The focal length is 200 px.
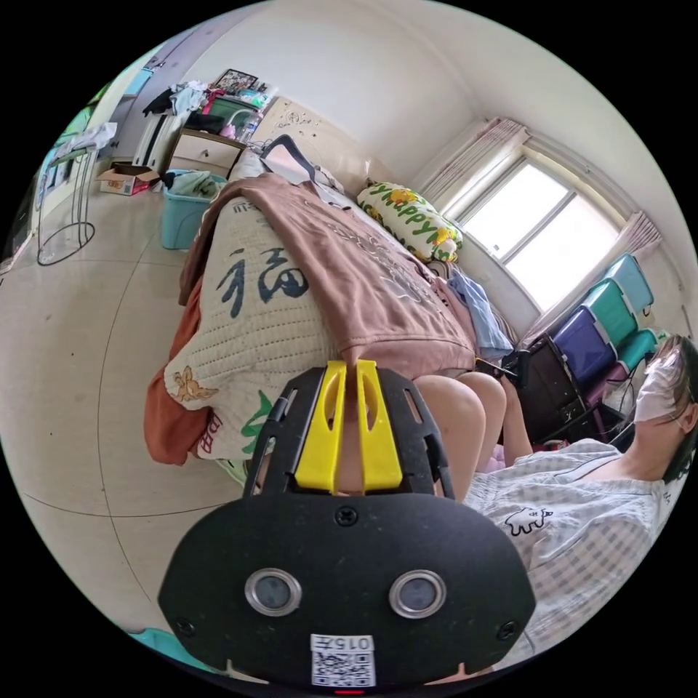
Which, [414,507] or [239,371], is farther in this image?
[239,371]

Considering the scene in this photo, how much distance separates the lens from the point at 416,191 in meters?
2.184

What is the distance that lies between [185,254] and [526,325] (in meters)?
2.704

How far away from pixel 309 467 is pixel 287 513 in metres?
0.020

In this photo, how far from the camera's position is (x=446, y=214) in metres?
2.054

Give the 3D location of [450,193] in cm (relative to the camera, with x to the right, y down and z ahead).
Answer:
(120.6, -198.9, 185.8)

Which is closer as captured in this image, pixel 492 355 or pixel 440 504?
pixel 440 504

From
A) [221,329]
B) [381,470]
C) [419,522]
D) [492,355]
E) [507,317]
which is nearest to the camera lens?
[419,522]

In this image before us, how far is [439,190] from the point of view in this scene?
1.944 metres

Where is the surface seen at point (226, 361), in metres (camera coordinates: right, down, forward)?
(-0.120, 0.005, 0.174)

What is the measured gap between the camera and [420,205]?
1663 mm

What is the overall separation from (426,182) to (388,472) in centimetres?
326.0

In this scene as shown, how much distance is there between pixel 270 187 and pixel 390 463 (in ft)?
2.003

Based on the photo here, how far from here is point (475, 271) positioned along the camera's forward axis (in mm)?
1881

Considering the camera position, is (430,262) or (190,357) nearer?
(190,357)

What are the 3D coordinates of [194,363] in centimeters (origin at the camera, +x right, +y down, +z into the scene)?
(-16.6, 0.8, 17.8)

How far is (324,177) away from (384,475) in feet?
7.665

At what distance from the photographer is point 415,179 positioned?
2172 millimetres

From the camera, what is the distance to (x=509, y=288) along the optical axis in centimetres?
167.0

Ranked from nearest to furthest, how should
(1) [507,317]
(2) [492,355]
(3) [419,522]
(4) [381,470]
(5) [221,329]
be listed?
(3) [419,522], (4) [381,470], (5) [221,329], (2) [492,355], (1) [507,317]

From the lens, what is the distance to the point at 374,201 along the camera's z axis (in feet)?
5.824

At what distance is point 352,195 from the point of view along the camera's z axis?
206.3cm

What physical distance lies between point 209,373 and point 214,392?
0.087ft
